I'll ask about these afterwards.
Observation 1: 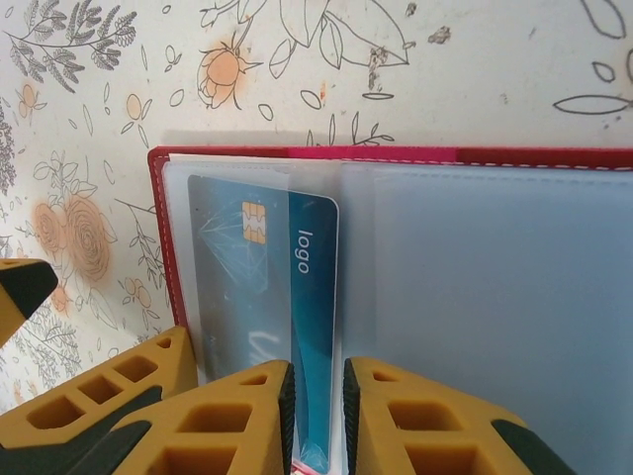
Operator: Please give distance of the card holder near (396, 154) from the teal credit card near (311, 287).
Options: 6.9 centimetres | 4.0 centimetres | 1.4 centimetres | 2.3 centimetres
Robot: 4.0 centimetres
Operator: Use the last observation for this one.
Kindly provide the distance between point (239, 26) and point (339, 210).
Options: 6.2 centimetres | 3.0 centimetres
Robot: 6.2 centimetres
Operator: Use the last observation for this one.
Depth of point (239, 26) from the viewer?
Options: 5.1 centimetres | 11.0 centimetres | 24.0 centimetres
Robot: 11.0 centimetres
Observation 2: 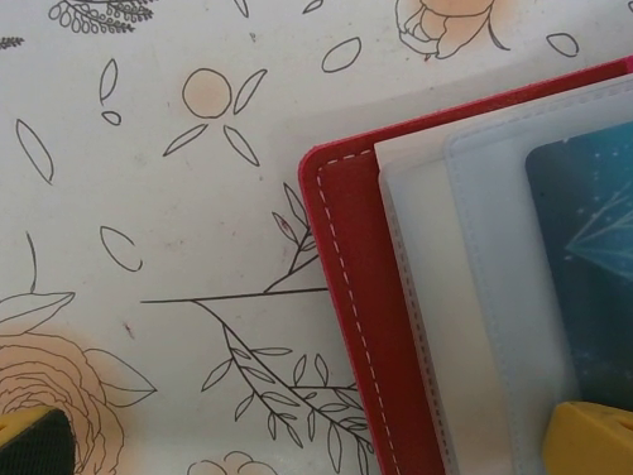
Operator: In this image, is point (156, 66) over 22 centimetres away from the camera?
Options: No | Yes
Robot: No
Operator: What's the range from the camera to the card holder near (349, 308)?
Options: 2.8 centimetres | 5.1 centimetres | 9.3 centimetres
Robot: 9.3 centimetres
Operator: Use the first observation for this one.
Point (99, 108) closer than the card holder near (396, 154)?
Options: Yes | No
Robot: No
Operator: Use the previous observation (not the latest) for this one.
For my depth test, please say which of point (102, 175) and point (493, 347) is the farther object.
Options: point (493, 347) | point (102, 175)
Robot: point (102, 175)
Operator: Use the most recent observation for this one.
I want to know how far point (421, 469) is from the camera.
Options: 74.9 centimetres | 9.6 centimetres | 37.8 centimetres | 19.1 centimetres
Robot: 9.6 centimetres
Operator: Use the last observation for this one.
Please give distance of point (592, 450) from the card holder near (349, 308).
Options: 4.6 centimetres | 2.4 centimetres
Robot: 4.6 centimetres
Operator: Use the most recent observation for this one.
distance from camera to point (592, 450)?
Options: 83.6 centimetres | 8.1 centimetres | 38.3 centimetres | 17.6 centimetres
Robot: 8.1 centimetres
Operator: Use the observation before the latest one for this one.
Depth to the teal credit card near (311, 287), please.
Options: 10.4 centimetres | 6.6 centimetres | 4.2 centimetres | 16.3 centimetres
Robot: 10.4 centimetres
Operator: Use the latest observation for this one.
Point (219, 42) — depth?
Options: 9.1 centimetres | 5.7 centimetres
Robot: 9.1 centimetres
